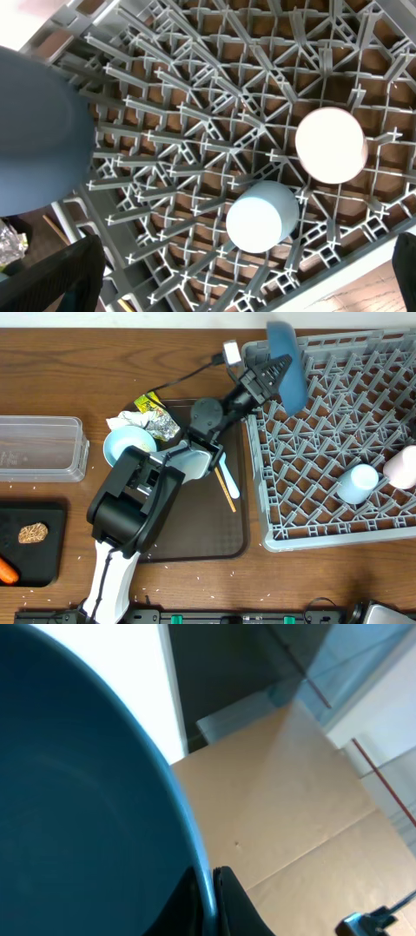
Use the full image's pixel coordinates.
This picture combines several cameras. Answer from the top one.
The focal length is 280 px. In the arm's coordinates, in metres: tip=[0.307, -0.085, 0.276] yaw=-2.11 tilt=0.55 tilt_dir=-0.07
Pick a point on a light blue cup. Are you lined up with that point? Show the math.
Light blue cup: at (262, 216)
Spot straight below the gripper: (304, 199)
Gap right in the picture ~ -0.038 m
Gap up in the picture ~ -0.015 m
Picture right, in the arm's axes = (cos(yaw), sin(yaw)) = (cos(-2.11), sin(-2.11)) = (-0.513, -0.858)
Picture up, in the arm's axes = (-sin(yaw), cos(yaw)) = (0.858, -0.513)
Move = gap right * picture right + gap up * picture up = -0.038 * (-0.513, -0.858) + (-0.015) * (0.858, -0.513) = (0.007, 0.040) m
New position = tip + move = (0.307, -0.085) + (0.007, 0.040) = (0.314, -0.045) m
Distance to move = sqrt(0.007**2 + 0.040**2) = 0.041 m
Lined up (within 0.02 m)? 0.041 >= 0.02, so no
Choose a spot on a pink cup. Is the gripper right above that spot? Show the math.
Pink cup: at (330, 145)
Spot straight below the gripper: (304, 199)
Gap right in the picture ~ 0.027 m
Gap up in the picture ~ 0.052 m
Picture right, in the arm's axes = (cos(yaw), sin(yaw)) = (cos(-2.11), sin(-2.11)) = (-0.513, -0.858)
Picture up, in the arm's axes = (-sin(yaw), cos(yaw)) = (0.858, -0.513)
Move = gap right * picture right + gap up * picture up = 0.027 * (-0.513, -0.858) + 0.052 * (0.858, -0.513) = (0.031, -0.050) m
New position = tip + move = (0.307, -0.085) + (0.031, -0.050) = (0.338, -0.135) m
Distance to move = sqrt(0.031**2 + (-0.050)**2) = 0.059 m
Lined up (within 0.02 m)? 0.059 >= 0.02, so no
